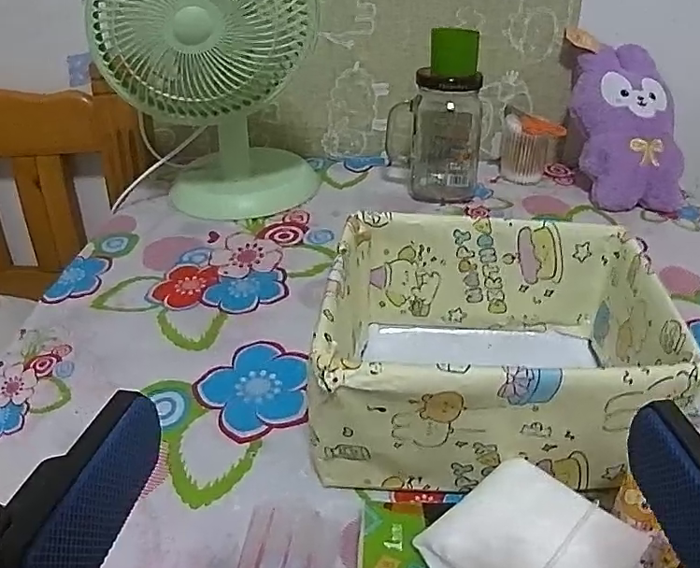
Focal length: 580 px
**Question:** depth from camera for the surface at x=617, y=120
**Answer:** 0.589 m

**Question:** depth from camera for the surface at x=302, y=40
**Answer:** 0.487 m

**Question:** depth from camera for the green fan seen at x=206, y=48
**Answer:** 0.454 m

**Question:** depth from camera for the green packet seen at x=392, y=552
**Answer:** 0.249 m

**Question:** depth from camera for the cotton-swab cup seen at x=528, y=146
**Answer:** 0.639 m

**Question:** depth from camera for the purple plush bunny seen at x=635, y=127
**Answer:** 0.582 m

